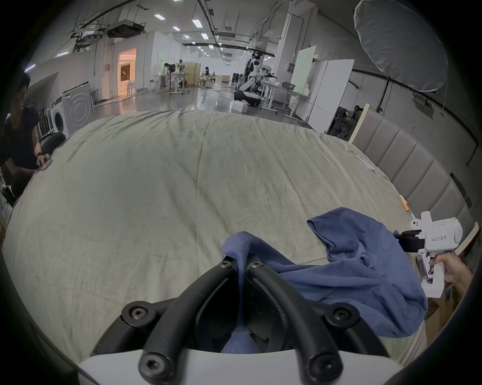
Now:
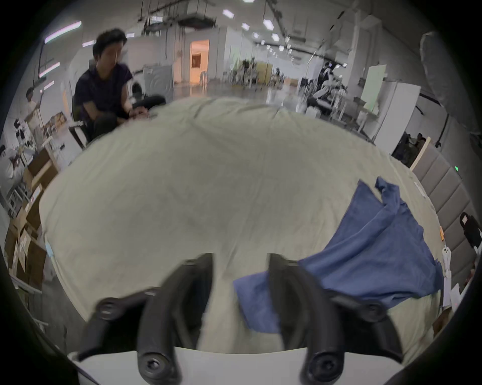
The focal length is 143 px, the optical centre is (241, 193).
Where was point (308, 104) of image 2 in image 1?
[235, 99]
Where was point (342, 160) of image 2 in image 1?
[223, 162]
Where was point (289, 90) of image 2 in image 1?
[220, 88]
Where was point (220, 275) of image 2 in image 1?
out of view
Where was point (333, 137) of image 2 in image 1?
[228, 130]
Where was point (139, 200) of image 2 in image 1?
out of view
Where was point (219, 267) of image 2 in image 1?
out of view
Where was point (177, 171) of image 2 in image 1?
out of view
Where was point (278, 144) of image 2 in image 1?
[125, 171]
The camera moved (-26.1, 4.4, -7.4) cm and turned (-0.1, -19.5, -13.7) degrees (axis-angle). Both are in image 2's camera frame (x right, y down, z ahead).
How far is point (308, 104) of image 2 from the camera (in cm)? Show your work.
Match in image 1: (235, 99)
Lens distortion: too large to triangulate
Depth by eye ≈ 299.6 cm
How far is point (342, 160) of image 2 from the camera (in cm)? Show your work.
Match in image 1: (223, 162)
Lens distortion: too large to triangulate
Depth by eye ≈ 41.0 cm
